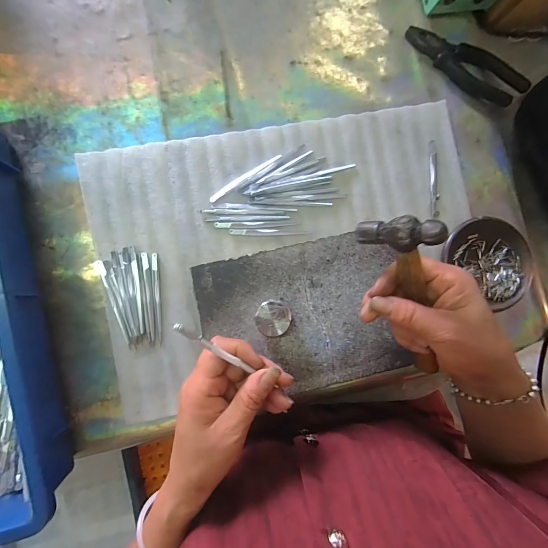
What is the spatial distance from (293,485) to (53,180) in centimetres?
41.1

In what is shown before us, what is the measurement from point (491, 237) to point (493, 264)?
3.4 centimetres

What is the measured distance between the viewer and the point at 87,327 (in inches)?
13.87

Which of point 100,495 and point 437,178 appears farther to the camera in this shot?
point 100,495

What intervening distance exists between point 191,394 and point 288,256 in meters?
0.159

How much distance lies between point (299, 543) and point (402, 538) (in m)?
0.068

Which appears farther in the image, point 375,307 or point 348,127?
point 348,127

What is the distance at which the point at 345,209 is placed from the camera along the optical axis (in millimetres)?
375

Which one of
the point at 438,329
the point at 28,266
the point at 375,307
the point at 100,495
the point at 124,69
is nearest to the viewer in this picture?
the point at 438,329

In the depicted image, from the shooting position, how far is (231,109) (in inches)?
14.85

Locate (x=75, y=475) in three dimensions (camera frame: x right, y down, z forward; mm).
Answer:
(-399, 406, 603)

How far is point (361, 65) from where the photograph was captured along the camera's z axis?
0.395 meters

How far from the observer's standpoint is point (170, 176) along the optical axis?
36.2 centimetres

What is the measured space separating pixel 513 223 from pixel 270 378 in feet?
1.260

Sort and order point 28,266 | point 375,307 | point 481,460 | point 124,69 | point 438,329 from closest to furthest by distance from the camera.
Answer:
point 438,329, point 375,307, point 481,460, point 28,266, point 124,69

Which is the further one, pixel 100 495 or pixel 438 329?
pixel 100 495

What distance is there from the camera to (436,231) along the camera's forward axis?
0.661 ft

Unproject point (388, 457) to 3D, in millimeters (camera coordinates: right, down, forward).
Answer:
(93, 149, 244)

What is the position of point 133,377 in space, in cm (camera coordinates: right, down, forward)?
(-16.3, 12.1, 34.9)

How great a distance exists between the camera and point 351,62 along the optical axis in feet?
1.291

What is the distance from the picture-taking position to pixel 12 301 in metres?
0.282

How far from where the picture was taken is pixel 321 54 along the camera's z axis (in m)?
0.390

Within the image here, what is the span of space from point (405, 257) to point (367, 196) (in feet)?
0.578
